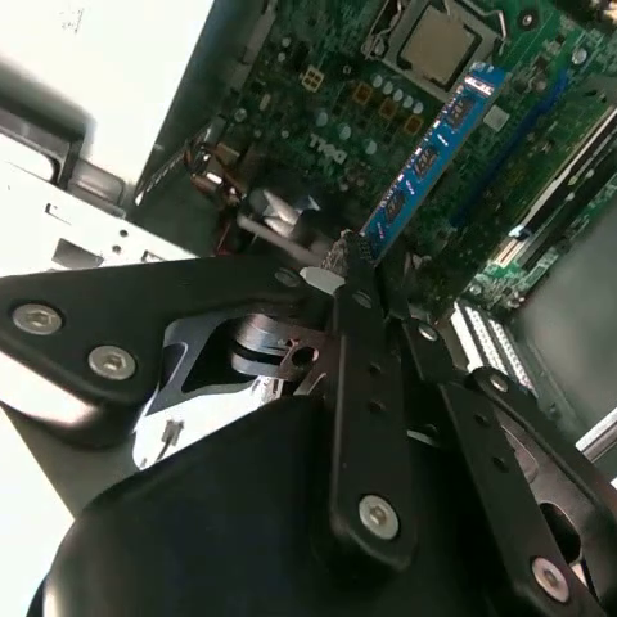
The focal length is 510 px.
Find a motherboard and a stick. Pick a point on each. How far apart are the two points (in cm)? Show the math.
Motherboard: at (342, 79), depth ~ 30.6 cm
Stick: at (432, 148), depth ~ 15.6 cm
Offset across the image ~ 9.1 cm
Depth offset = 30.6 - 15.6 = 15.0 cm
Straight-line distance = sqrt(offset across the image**2 + depth offset**2) = sqrt(9.1**2 + 15.0**2) = 17.5 cm
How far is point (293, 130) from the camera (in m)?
0.322
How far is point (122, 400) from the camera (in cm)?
7.2
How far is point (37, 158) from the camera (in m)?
0.178
